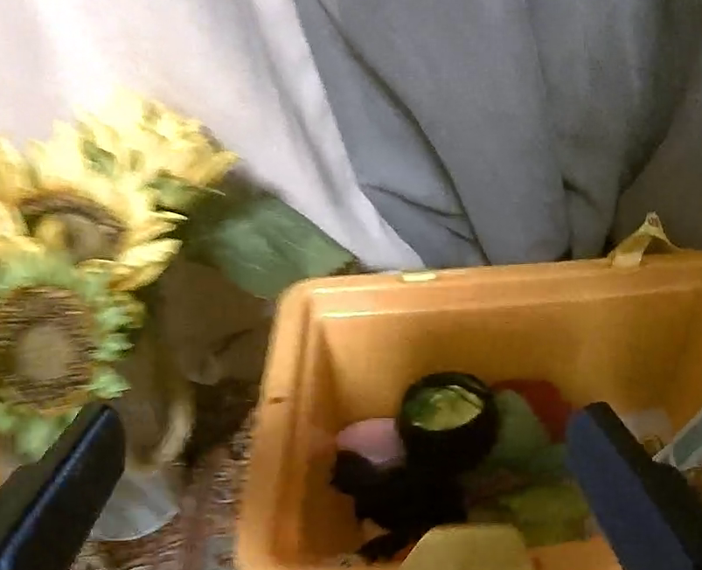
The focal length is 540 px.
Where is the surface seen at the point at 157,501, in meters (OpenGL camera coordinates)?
(-0.127, -0.145, -0.322)

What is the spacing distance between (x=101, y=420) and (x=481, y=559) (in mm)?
126

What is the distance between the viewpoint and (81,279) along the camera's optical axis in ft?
0.600

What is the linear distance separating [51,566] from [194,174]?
21.3 cm

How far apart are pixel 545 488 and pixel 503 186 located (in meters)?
0.190

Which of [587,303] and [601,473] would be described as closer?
[601,473]

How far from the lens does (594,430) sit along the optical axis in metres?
0.096

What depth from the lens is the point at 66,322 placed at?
17.8cm

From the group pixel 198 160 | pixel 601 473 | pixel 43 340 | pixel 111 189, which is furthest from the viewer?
pixel 198 160

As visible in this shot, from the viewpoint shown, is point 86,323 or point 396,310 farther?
point 396,310

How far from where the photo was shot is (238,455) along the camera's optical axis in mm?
391

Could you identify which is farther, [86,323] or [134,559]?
[134,559]

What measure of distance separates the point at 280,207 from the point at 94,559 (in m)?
0.280

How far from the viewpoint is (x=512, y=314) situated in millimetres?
312

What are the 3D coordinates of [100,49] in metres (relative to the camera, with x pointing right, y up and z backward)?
(-0.166, 0.153, -0.302)

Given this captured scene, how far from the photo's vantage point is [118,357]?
0.179 meters

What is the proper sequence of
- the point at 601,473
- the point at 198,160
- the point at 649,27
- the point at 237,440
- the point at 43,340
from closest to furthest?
the point at 601,473 < the point at 43,340 < the point at 198,160 < the point at 649,27 < the point at 237,440

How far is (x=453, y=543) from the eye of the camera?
16.0 centimetres

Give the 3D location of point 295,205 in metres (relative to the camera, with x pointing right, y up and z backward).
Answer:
(-0.037, 0.053, -0.360)

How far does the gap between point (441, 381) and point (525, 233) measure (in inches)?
4.75

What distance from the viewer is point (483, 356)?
12.95 inches

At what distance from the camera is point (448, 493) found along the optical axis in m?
0.292

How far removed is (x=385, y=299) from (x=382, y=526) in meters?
0.130
